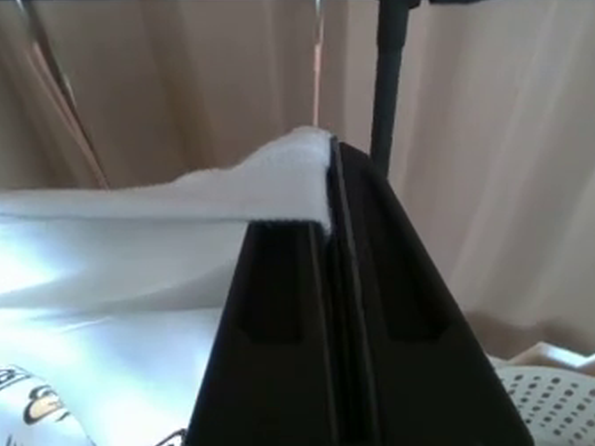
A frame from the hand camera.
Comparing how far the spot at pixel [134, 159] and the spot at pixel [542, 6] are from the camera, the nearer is the spot at pixel [542, 6].
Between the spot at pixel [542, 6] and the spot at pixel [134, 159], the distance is 24.6 inches.
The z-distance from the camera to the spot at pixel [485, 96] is 31.8 inches.
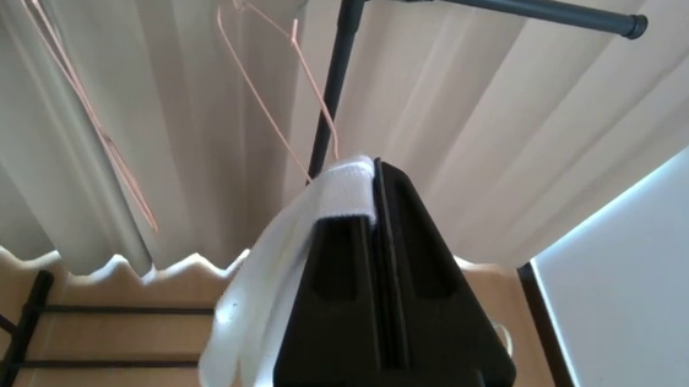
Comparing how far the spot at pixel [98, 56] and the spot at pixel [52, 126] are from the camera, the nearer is the spot at pixel [98, 56].
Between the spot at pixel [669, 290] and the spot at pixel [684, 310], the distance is 2.2 inches.
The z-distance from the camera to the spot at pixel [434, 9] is 26.1 inches.
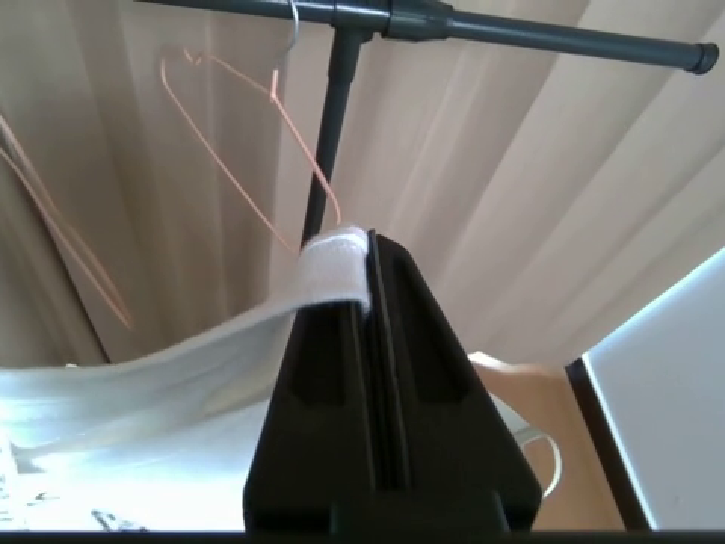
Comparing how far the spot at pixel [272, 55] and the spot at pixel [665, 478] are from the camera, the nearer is the spot at pixel [272, 55].
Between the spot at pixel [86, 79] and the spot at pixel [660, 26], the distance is 30.3 inches.
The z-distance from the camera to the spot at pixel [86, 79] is 25.4 inches.
